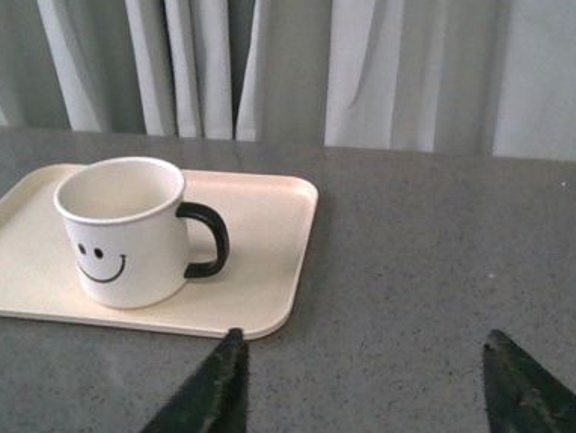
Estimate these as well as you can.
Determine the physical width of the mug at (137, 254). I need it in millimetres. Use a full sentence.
Edge to edge, the mug at (137, 254) spans 98 millimetres.

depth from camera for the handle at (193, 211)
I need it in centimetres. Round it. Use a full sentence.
The distance between the lens and the handle at (193, 211) is 44 centimetres.

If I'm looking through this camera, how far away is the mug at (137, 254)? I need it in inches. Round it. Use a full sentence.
Along the camera's viewing axis, the mug at (137, 254) is 17 inches out.

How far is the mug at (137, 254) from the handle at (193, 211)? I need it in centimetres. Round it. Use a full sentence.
As the crow flies, the mug at (137, 254) to the handle at (193, 211) is 5 centimetres.

